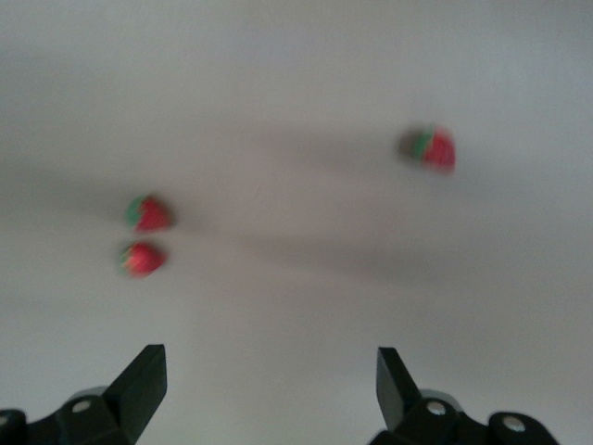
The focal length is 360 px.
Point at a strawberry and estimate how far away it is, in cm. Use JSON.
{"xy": [146, 213], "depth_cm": 30.7}
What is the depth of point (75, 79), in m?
0.278
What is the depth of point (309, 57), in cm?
28.1
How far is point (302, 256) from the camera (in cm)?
35.2
